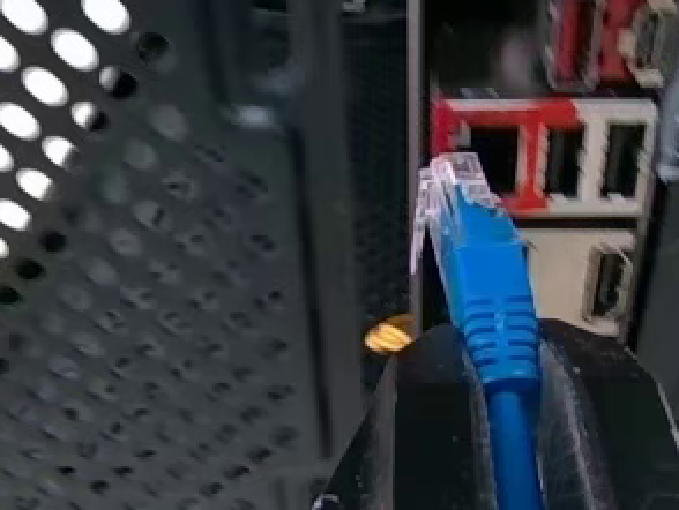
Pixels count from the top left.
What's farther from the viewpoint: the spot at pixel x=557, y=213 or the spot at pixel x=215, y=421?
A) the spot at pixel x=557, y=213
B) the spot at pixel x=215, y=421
B)
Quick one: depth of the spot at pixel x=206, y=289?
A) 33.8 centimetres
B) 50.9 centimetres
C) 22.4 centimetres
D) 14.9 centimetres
D)
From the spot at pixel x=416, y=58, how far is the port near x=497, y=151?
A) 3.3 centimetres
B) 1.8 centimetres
B)
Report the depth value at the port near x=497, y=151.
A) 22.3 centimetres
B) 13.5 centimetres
B)
